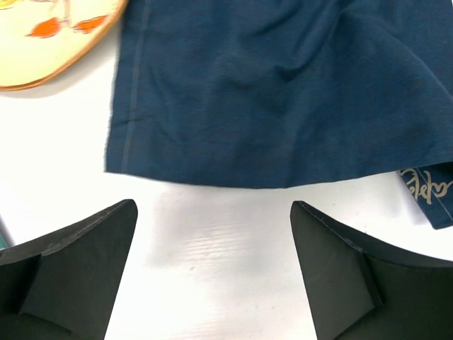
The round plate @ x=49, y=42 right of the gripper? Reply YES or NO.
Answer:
NO
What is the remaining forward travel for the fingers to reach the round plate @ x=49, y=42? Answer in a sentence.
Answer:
The round plate @ x=49, y=42 is 6.0 inches ahead.
